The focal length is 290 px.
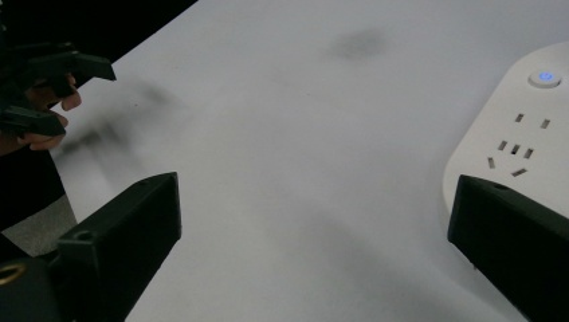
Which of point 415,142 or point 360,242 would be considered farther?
point 415,142

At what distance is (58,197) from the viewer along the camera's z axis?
1298mm

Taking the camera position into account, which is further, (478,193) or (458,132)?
(458,132)

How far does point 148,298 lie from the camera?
0.755 ft

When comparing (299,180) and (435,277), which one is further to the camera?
(299,180)

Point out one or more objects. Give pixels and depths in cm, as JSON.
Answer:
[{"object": "strip", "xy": [515, 134], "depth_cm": 17.0}]

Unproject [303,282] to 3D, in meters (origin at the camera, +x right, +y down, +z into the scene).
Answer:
(0.013, 0.082, 0.195)

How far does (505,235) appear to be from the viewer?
0.239ft

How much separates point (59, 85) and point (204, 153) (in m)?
0.203

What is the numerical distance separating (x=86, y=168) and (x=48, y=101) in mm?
92

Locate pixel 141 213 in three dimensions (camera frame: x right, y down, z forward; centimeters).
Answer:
(-3.5, 1.3, 7.2)

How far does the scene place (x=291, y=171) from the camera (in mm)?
252

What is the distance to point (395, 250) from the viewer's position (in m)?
0.186

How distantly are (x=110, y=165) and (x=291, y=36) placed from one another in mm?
279

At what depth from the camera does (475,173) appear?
16.6 cm

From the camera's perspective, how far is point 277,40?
38.4 cm

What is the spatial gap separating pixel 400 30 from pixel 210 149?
23.8cm

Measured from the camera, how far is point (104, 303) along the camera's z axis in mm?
59
